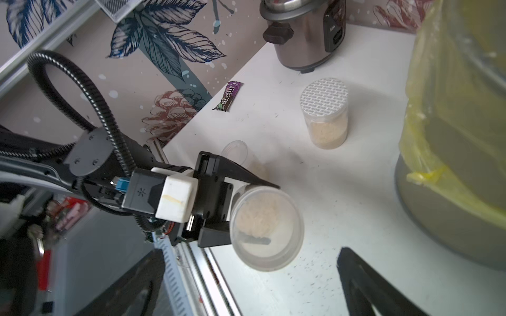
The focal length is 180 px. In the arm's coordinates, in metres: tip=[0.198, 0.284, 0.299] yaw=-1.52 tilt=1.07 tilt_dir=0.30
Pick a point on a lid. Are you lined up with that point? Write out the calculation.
Lid: at (267, 227)
Where the gripper would land, going straight down: (274, 261)
Gap right in the picture ≈ -0.002 m
Gap up in the picture ≈ 0.020 m
Picture right, in the arm's axes = (cos(yaw), sin(yaw)) = (cos(-1.52), sin(-1.52)) = (0.051, -0.999)
Picture up, in the arm's axes = (-sin(yaw), cos(yaw)) = (0.999, 0.051)
Move = gap right × picture right + gap up × picture up = -0.002 × (0.051, -0.999) + 0.020 × (0.999, 0.051) = (0.020, 0.003) m
Goal = tip + move = (0.198, 0.284) + (0.020, 0.003) = (0.218, 0.287) m
Distance to move = √(0.020² + 0.003²) = 0.02022 m
Lined up (within 0.02 m)? 0.02022 ≥ 0.02, so no
